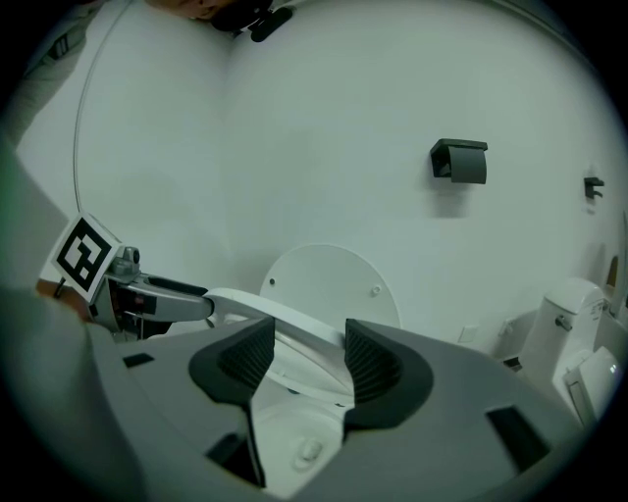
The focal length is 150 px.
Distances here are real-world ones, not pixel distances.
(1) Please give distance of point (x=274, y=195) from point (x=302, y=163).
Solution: 19.6 cm
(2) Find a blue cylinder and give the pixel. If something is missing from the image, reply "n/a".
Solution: n/a
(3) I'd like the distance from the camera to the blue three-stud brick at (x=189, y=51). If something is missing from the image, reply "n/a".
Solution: n/a
